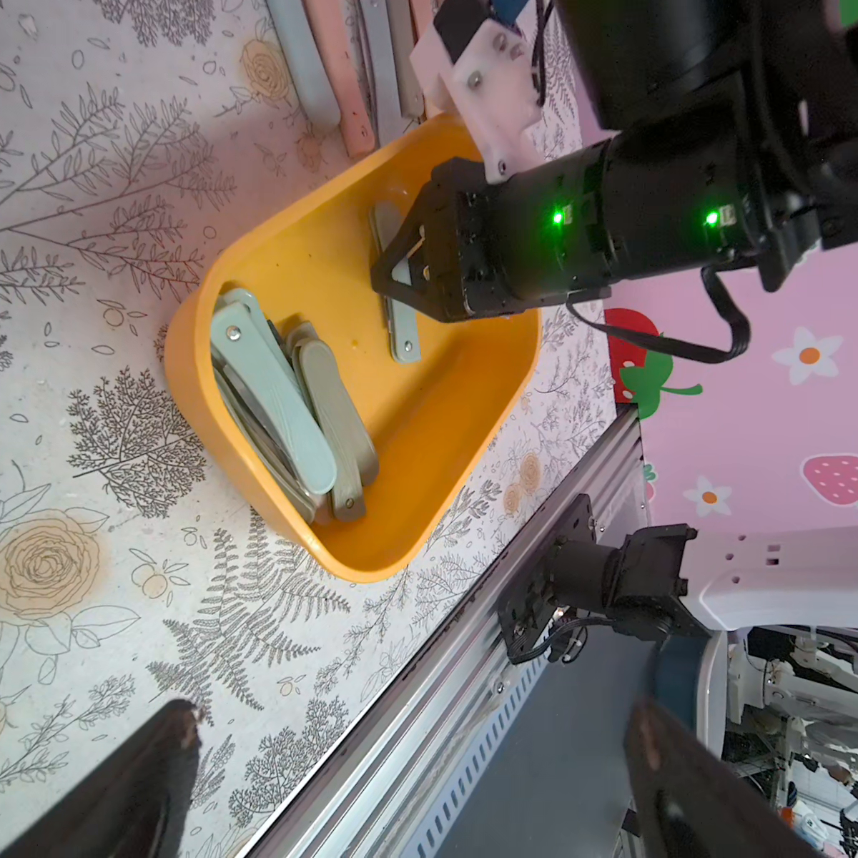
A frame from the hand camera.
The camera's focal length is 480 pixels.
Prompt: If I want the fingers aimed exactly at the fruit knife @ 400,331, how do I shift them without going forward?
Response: About 1.6 centimeters to the left and 0.5 centimeters up.

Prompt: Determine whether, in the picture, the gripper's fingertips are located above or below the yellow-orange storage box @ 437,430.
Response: In the picture, the gripper's fingertips are below the yellow-orange storage box @ 437,430.

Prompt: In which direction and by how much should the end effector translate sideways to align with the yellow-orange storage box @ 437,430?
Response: About 0.9 centimeters to the right, I think.

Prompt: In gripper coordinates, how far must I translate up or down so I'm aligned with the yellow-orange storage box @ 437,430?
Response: For the arm to point straight at the yellow-orange storage box @ 437,430, its up/down shift in the tool frame is 4.9 centimeters down.

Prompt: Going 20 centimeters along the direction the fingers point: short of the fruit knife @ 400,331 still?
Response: yes

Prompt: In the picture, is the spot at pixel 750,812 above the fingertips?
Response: No.

